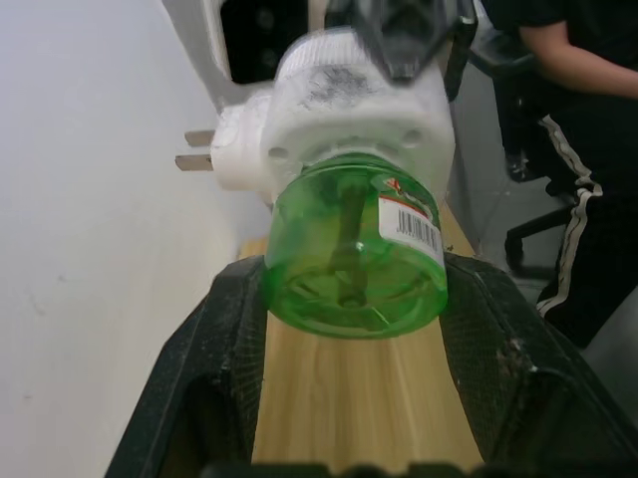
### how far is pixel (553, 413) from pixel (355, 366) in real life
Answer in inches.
around 11.9 in

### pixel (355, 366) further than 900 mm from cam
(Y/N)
N

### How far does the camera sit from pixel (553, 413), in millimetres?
around 59 mm

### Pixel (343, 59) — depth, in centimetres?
around 10.3 cm

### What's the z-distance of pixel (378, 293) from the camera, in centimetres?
around 8.4 cm

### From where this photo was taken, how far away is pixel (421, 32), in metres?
around 0.095 m

